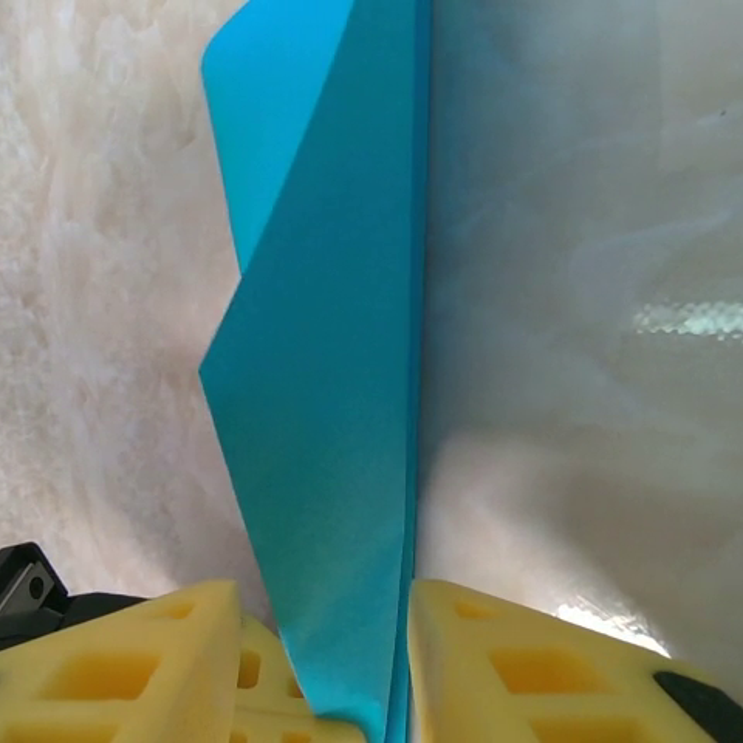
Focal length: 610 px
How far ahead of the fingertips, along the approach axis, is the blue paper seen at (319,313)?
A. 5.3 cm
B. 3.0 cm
B. 3.0 cm
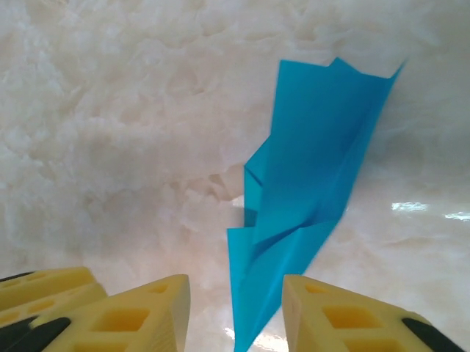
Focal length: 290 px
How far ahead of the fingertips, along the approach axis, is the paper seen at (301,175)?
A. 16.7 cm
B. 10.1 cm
B. 10.1 cm
